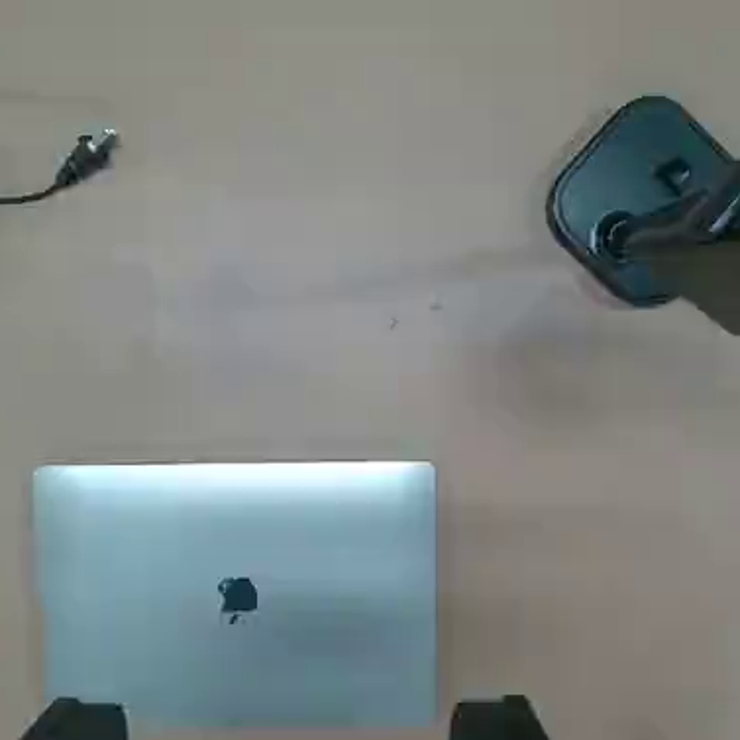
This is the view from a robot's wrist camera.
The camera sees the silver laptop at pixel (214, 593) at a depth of 58.7 centimeters.
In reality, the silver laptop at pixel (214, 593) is 21.0 centimeters wide.
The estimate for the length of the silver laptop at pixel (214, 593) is 30.7 centimeters.
